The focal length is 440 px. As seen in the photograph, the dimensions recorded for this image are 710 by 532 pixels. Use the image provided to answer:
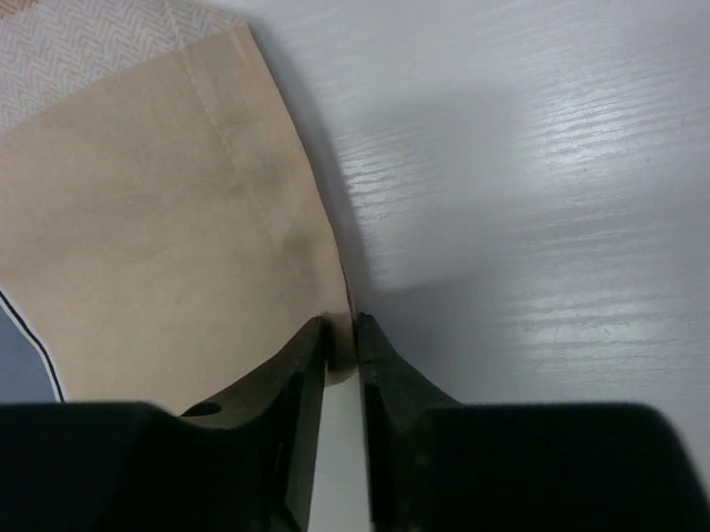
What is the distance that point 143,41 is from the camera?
127 mm

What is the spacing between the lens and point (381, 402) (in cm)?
7.9

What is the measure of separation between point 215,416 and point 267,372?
2.7 cm

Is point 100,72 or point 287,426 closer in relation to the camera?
point 287,426

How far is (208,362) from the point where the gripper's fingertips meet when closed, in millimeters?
51

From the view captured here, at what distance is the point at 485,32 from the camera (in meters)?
0.12

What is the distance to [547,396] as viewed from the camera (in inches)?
5.30

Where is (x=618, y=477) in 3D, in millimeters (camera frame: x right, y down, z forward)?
(18, 15, 30)

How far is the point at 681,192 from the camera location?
0.369 ft

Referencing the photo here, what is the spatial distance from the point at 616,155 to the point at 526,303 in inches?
1.83

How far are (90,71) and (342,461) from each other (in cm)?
15.3

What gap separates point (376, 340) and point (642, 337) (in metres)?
0.08

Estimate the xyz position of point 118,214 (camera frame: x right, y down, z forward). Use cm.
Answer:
(-8.0, -1.8, 14.6)

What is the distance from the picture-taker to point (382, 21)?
0.12m

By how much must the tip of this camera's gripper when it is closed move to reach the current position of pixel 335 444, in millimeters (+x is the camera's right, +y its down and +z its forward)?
(-3, 44, 8)

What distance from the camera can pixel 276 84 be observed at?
0.13m

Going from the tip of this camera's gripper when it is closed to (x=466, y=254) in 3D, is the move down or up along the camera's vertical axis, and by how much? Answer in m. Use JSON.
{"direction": "up", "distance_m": 0.024}

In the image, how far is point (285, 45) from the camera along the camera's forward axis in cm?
12.7

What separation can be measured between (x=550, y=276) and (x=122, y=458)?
12.0cm

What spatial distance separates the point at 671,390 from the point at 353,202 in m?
0.11

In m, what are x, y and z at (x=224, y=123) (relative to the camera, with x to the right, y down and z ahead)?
(-0.039, -0.043, 0.129)

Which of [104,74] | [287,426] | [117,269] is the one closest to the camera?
[287,426]

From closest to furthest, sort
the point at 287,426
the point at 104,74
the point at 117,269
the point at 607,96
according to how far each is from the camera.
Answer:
the point at 287,426 → the point at 607,96 → the point at 104,74 → the point at 117,269

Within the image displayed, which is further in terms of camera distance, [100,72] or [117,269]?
[117,269]

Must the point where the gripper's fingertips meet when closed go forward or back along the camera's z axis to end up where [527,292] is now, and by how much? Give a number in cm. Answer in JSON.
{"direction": "back", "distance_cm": 2.1}

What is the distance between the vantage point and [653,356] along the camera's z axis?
12.4 centimetres

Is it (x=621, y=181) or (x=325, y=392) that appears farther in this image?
(x=325, y=392)
